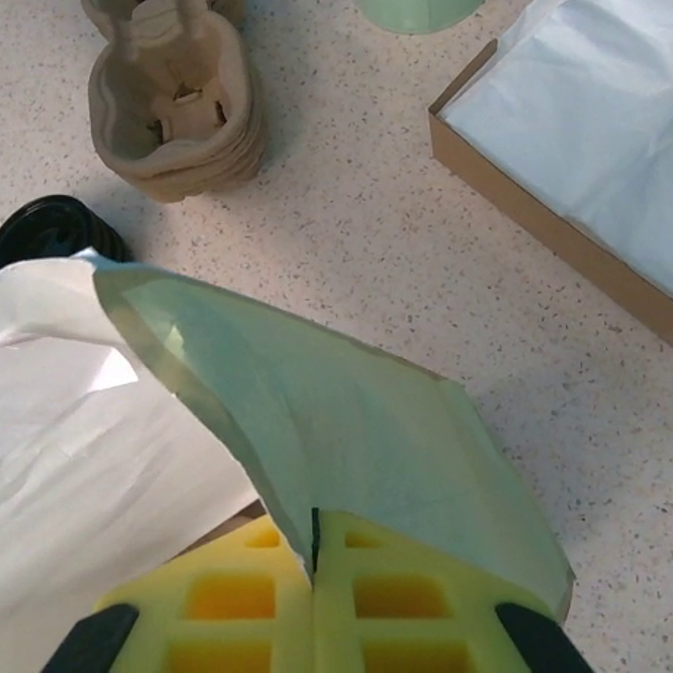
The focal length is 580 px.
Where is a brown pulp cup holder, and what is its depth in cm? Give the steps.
Pixel: (175, 90)
Opposite edges: (89, 88), (256, 74)
Size in pixels = √((256 - 89)² + (88 - 74)²) = 168 px
Physical size ≈ 11.0 cm
Distance = focal length × physical size / size in pixels = 580 × 11.0 / 168 = 38.0 cm
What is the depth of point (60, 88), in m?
0.491
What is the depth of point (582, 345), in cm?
34.0
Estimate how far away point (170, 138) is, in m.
0.394
